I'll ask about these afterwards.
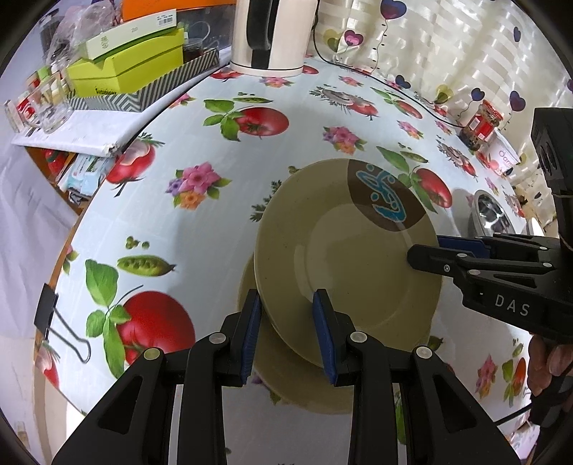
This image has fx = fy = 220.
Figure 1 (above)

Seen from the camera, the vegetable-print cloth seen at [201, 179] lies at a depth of 18.9 centimetres.
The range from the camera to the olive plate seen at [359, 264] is 14.5 centimetres.
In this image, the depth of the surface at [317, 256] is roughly 14.0 centimetres.
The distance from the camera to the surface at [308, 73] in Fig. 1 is 34.3 centimetres.
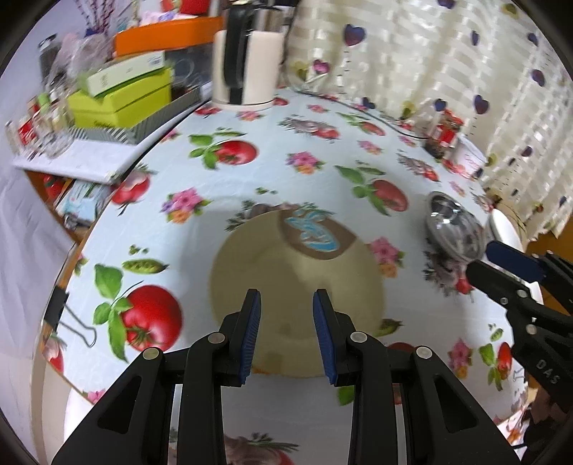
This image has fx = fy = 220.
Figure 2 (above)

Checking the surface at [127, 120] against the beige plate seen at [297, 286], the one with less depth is the beige plate seen at [297, 286].
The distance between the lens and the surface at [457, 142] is 41.4 centimetres.
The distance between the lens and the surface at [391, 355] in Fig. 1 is 6.9 centimetres.
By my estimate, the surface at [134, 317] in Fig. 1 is 13.0 centimetres from the camera.
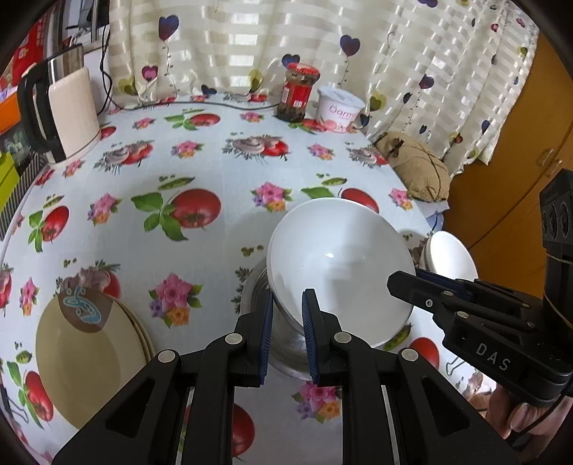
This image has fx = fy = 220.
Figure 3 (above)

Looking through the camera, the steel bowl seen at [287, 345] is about 17.1 centimetres away.
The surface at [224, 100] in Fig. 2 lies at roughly 36.7 centimetres from the camera.
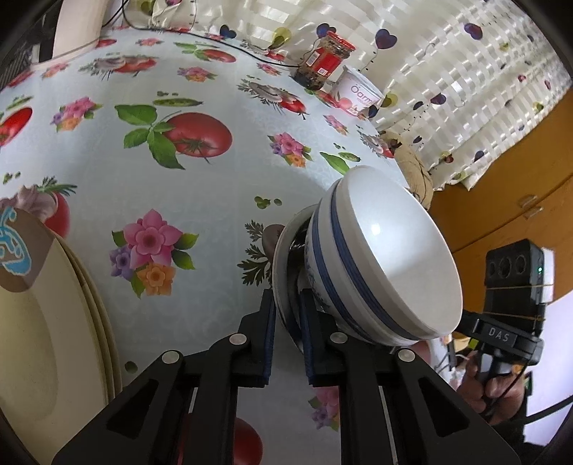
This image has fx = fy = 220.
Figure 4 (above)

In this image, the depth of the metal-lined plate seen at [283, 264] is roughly 12.9 centimetres.
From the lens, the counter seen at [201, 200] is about 15.1 centimetres away.
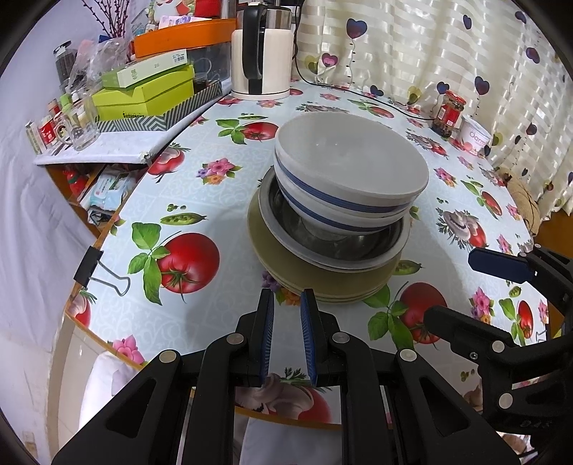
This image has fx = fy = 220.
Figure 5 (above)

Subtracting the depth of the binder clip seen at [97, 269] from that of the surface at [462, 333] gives -10.8 centimetres.
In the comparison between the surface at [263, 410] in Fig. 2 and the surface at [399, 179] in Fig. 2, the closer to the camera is the surface at [263, 410] in Fig. 2.
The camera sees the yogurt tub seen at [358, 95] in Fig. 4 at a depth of 36.9 centimetres.
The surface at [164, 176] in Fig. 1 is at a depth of 18.6 centimetres.
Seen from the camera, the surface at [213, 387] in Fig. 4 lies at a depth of 5.3 centimetres.
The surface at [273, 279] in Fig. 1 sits 12.2 centimetres from the camera.
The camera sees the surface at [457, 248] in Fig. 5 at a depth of 22.9 centimetres.
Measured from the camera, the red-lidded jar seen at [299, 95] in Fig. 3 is 38.1 centimetres away.
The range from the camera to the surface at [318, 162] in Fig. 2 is 31.8 centimetres.
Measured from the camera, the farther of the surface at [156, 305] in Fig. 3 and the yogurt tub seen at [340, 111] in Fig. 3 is the yogurt tub seen at [340, 111] in Fig. 3.
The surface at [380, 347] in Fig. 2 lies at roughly 6.9 centimetres from the camera.
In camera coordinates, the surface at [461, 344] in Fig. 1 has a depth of 15.2 centimetres.
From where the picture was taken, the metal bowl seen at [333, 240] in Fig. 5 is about 16.1 centimetres away.
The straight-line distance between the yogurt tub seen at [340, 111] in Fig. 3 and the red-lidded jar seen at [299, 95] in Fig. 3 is 9.7 centimetres.
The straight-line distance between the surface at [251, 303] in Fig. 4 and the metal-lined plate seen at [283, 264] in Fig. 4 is 3.6 centimetres.
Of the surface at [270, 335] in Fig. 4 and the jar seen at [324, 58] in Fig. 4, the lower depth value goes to the surface at [270, 335] in Fig. 4.
